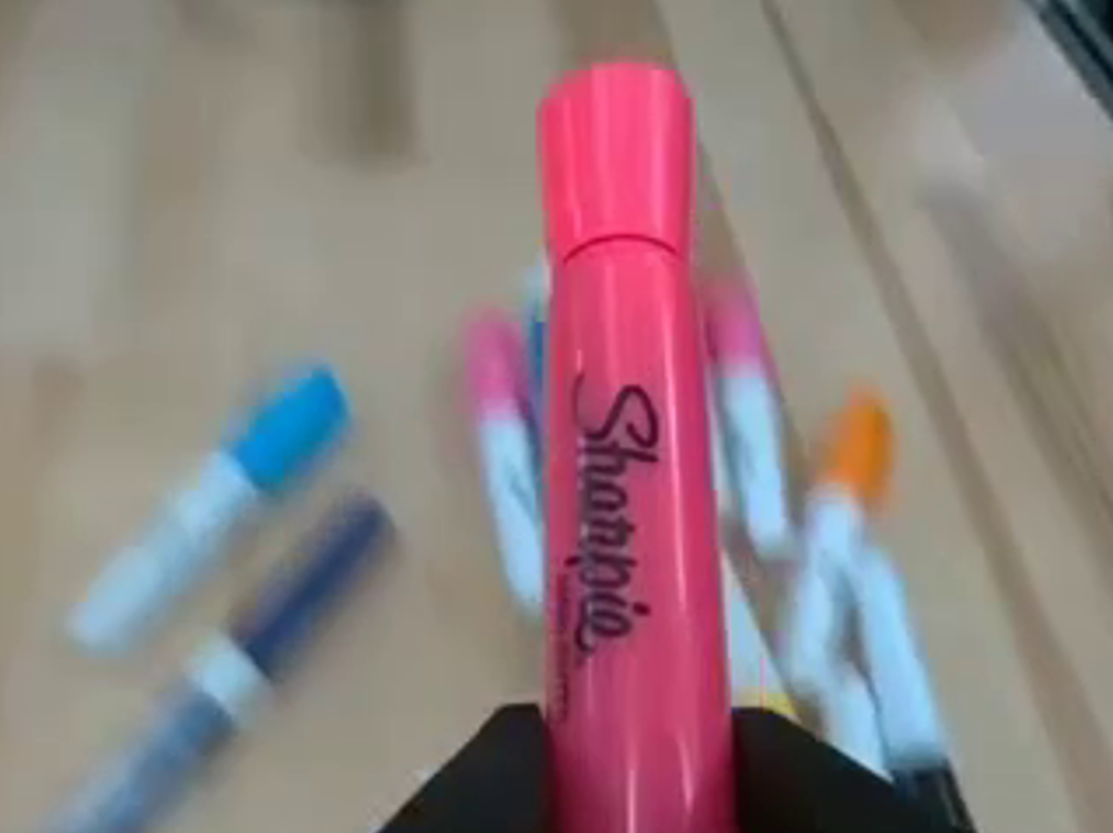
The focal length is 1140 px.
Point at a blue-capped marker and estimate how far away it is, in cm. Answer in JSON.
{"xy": [299, 425], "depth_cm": 26.0}
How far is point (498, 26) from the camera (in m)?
0.399
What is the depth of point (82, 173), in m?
0.336
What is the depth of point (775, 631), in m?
0.241
